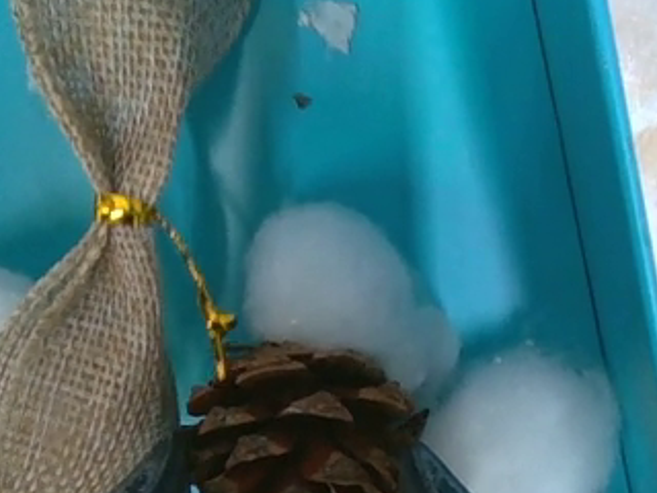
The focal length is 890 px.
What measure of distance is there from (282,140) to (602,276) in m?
0.06

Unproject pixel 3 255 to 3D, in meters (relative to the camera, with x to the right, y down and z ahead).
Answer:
(-0.060, 0.002, 0.163)

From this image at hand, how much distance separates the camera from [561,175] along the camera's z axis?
15.3cm

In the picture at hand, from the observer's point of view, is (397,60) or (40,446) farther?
(397,60)

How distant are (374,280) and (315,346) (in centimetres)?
1.6

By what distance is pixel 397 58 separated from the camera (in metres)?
0.15

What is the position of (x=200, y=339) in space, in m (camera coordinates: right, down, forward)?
(-0.024, 0.018, 0.164)

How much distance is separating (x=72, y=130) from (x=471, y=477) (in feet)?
0.28

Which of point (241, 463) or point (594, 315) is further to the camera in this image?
point (594, 315)

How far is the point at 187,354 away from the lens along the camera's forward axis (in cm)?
16.5

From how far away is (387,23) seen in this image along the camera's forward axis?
15.0cm

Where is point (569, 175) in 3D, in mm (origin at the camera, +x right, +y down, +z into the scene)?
(41, -12, 152)

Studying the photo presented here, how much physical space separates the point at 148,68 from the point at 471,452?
8.1 cm

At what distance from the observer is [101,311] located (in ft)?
0.41

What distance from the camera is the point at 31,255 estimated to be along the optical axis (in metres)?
0.16

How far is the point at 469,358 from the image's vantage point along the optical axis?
0.533 feet

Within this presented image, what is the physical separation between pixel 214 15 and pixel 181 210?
0.04 metres

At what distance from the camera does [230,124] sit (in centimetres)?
15.5

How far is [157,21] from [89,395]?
53 mm

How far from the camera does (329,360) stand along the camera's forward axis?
141mm
